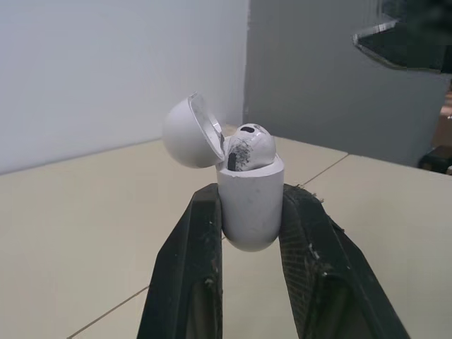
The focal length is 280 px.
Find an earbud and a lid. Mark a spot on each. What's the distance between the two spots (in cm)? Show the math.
Earbud: pixel (251, 148), depth ≈ 7.7 cm
Lid: pixel (192, 137), depth ≈ 7.5 cm
Gap across the image ≈ 1.6 cm
Depth gap = 7.7 − 7.5 = 0.2 cm
Straight-line distance = √(gap across the image² + depth gap²) = √(1.6² + 0.2²) = 1.6 cm
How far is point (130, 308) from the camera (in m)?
0.234
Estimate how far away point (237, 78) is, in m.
0.862
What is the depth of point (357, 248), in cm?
6.5
